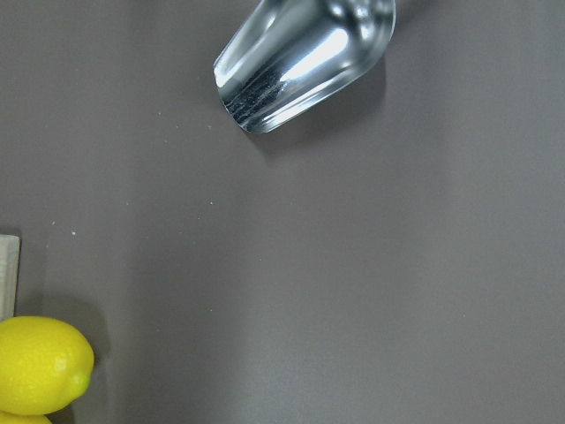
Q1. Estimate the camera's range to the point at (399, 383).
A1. Depth: 12.6 inches.

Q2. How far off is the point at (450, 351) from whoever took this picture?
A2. The camera is 12.5 inches from the point at (450, 351).

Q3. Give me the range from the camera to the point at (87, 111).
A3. About 13.7 inches from the camera.

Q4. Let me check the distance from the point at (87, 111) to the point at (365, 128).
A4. Estimated: 9.3 inches.

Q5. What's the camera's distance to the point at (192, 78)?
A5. Estimated at 13.5 inches.

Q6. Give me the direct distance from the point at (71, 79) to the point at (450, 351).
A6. I'd say 15.2 inches.

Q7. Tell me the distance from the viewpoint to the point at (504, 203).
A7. The point at (504, 203) sits about 12.7 inches away.

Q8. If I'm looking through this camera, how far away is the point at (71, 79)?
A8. The depth is 13.8 inches.

